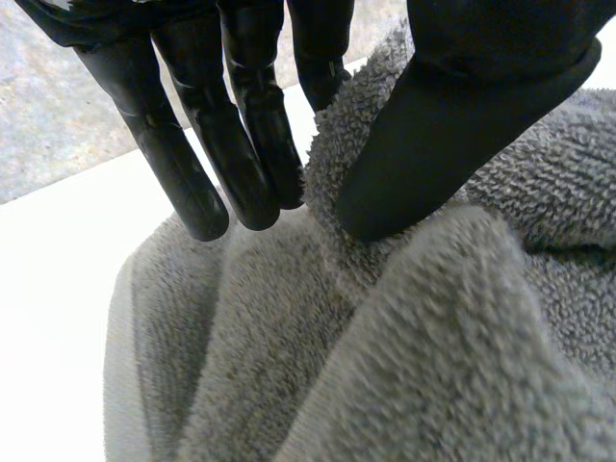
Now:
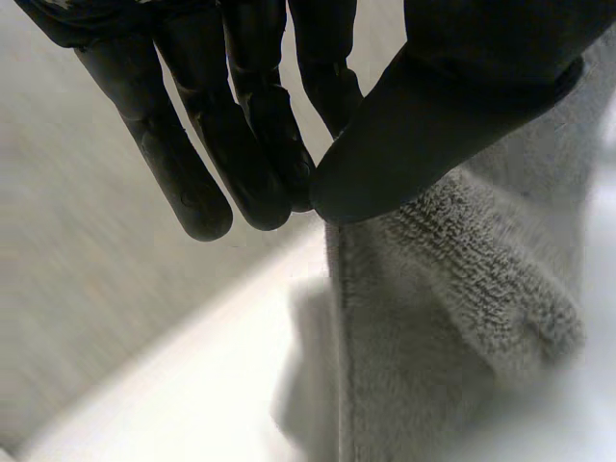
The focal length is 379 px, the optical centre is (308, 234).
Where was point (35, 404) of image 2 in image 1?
out of view
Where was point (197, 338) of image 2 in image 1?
[18, 216]
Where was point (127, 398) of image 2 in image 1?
out of view
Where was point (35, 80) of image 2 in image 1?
out of view
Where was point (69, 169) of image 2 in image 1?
out of view
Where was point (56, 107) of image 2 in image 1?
out of view
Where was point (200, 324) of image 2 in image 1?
[31, 201]
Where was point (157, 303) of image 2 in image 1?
out of view
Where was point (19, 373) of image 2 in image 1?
out of view
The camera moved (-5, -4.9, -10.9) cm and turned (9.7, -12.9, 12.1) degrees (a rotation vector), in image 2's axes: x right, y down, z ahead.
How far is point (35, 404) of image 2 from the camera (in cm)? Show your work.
Match in image 1: out of view, so can't triangulate
Depth ≈ 63.5 cm
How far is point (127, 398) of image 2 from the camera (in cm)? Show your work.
Match in image 1: out of view, so can't triangulate
Depth ≈ 57.0 cm
